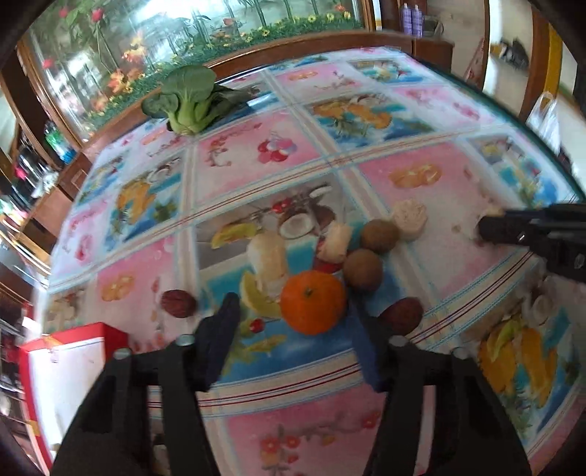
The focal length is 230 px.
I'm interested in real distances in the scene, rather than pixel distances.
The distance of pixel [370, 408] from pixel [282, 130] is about 10.1 inches.
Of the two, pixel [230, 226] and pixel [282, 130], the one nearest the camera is pixel [230, 226].
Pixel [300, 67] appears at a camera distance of 13.2 inches.
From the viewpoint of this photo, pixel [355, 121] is 8.5 inches away.
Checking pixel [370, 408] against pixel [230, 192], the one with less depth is pixel [370, 408].
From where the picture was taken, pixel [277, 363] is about 4.4 inches away.
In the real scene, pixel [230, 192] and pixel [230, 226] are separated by 1.5 inches, point to point.
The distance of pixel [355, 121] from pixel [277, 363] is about 9.4 inches.
